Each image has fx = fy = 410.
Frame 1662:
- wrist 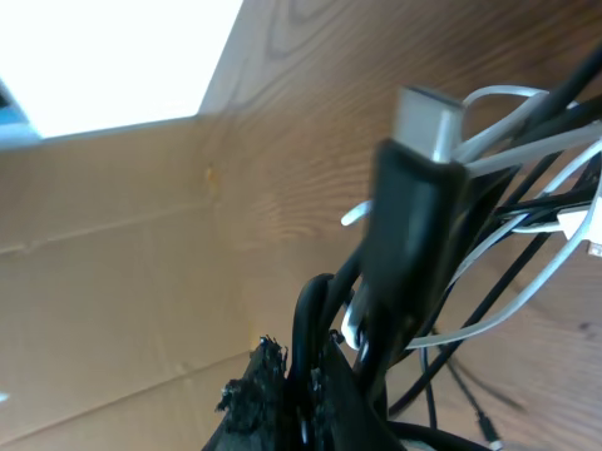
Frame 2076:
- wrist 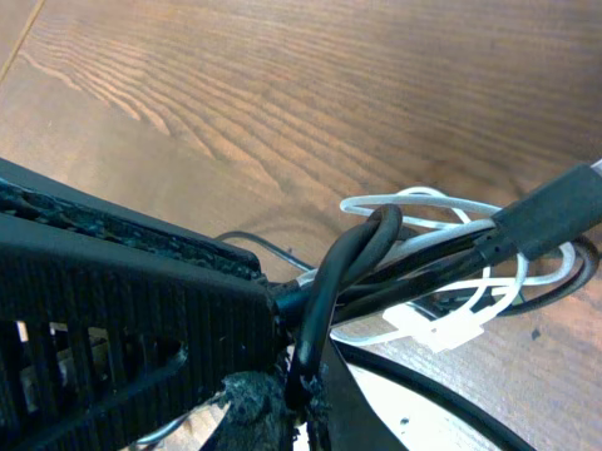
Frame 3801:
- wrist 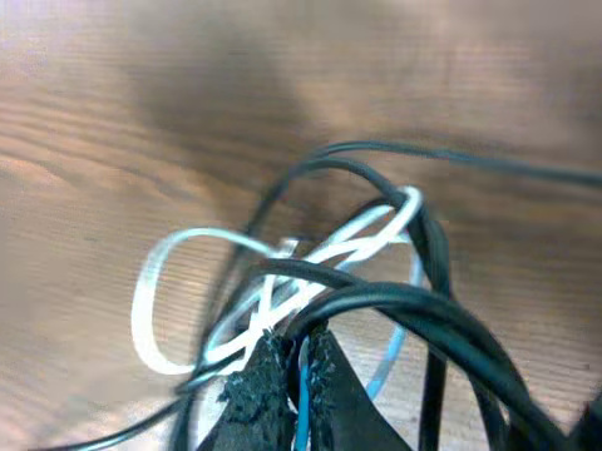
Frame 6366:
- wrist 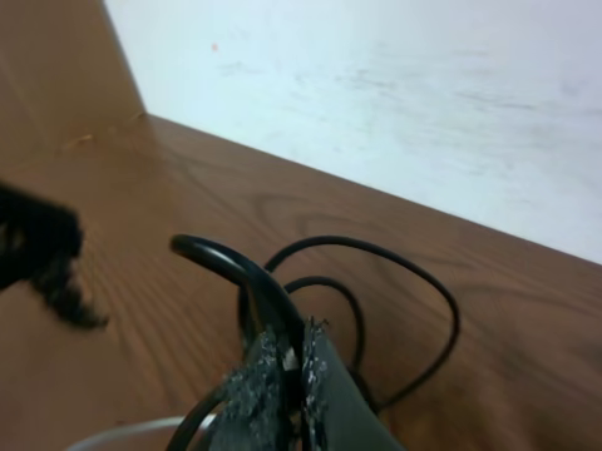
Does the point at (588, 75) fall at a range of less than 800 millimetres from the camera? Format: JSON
{"answer": true}
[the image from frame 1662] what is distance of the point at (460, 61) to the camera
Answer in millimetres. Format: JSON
{"answer_mm": 275}
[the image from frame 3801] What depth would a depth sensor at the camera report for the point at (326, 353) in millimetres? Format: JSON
{"answer_mm": 82}
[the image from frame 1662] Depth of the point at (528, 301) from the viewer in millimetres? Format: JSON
{"answer_mm": 275}
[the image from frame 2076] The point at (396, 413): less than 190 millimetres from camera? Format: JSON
{"answer": false}
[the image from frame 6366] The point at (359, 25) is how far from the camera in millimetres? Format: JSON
{"answer_mm": 428}
